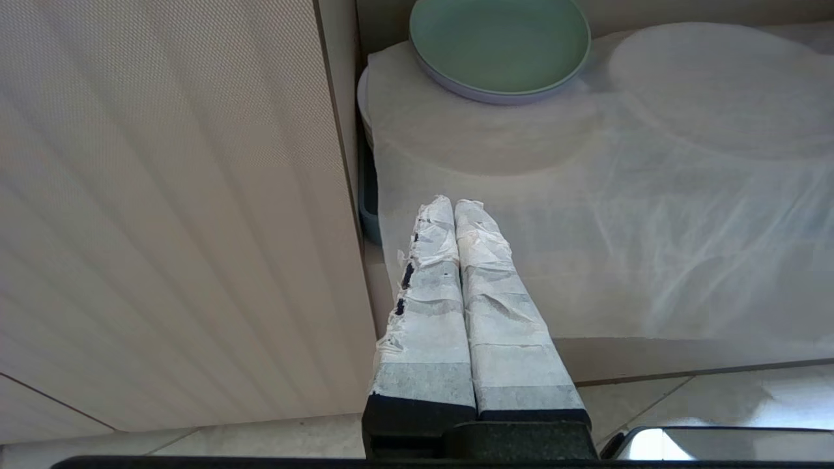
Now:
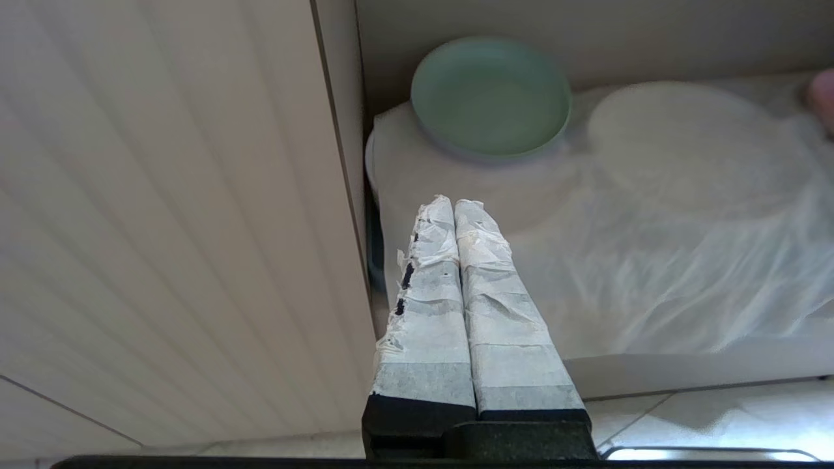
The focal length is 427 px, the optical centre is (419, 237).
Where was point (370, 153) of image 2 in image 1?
[363, 89]
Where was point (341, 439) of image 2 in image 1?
[333, 424]
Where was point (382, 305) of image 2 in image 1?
[376, 259]
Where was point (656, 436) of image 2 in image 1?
[674, 420]
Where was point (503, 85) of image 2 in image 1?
[514, 23]
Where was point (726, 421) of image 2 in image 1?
[750, 405]
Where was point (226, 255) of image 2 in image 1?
[183, 176]
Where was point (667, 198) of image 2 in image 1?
[703, 138]
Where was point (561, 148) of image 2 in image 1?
[580, 85]
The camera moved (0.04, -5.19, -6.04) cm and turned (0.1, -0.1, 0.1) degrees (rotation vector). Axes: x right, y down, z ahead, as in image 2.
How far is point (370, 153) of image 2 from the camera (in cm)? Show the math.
Same point in image 1: (363, 89)
Lens distortion: small
Corrected for the turn = (363, 89) rotated by (-0.1, 0.1, -0.1) degrees = (364, 90)
Shift in y = 90 - 153 = -63 px
Pixels from centre = 90 - 237 = -147 px
Depth = (focal length · move down - pixels from centre · move ahead) / shift = (427 · (-5.19) - (-147) · (-6.04)) / (-63) = (-2216.13 - 887.88) / (-63) = -3104.01 / (-63) = 49.3 cm
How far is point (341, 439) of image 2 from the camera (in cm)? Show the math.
Same point in image 1: (333, 424)
Lens distortion: small
Corrected for the turn = (333, 424) rotated by (-0.1, 0.1, -0.1) degrees = (334, 425)
Shift in y = 425 - 439 = -14 px
Pixels from centre = 425 - 237 = 188 px
Depth = (focal length · move down - pixels from centre · move ahead) / shift = (427 · (-5.19) - 188 · (-6.04)) / (-14) = (-2216.13 - (-1135.52)) / (-14) = -1080.61 / (-14) = 77.2 cm
